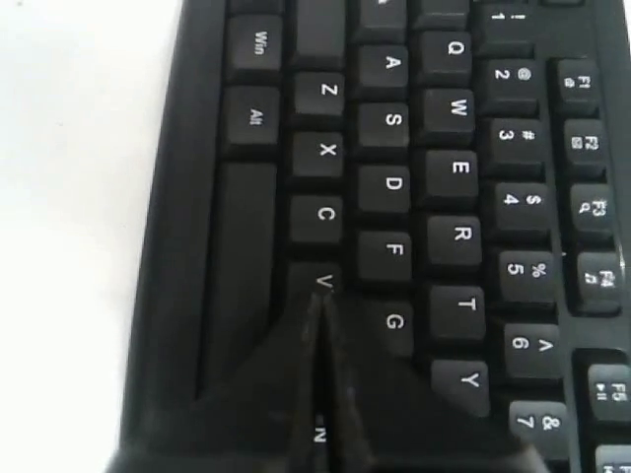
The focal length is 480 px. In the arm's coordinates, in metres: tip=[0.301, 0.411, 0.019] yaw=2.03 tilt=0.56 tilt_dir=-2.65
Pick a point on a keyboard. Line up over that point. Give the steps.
Keyboard: at (417, 157)
Going straight down, the gripper lands at: (320, 350)
Gap right in the picture ~ 0.028 m
Gap up in the picture ~ 0.055 m
Picture right, in the arm's axes = (cos(yaw), sin(yaw)) = (cos(2.03), sin(2.03)) = (-0.443, 0.896)
Picture up, in the arm's axes = (-sin(yaw), cos(yaw)) = (-0.896, -0.443)
Move = gap right * picture right + gap up * picture up = 0.028 * (-0.443, 0.896) + 0.055 * (-0.896, -0.443) = (-0.062, 0.001) m
Goal = tip + move = (0.301, 0.411) + (-0.062, 0.001) = (0.239, 0.412) m
Distance to move = sqrt((-0.062)**2 + 0.001**2) = 0.062 m
Already lined up (within 0.02 m)? 0.062 >= 0.02, so no
